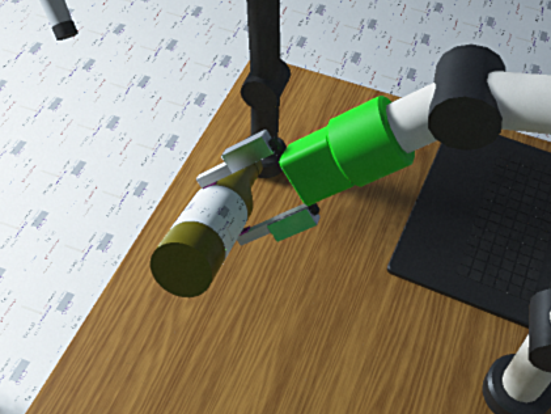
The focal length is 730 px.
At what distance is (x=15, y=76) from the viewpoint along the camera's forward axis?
8.310 ft

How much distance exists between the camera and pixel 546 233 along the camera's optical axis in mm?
1069

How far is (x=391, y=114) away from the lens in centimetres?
65.6

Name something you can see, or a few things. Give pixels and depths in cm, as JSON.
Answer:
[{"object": "laptop", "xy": [534, 219], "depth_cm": 108.5}]

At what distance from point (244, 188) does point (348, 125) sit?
0.154 metres

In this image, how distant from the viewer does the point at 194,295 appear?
0.680 metres

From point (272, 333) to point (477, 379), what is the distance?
274 mm

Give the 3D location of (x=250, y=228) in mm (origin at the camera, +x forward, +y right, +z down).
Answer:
(771, -26, 23)

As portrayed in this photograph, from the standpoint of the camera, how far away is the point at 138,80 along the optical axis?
254.3 cm

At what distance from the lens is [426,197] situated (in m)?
1.106

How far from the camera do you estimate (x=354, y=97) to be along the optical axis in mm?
1250

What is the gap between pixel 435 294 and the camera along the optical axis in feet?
3.331

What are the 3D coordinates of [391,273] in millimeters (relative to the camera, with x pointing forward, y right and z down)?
(1027, 166, 94)
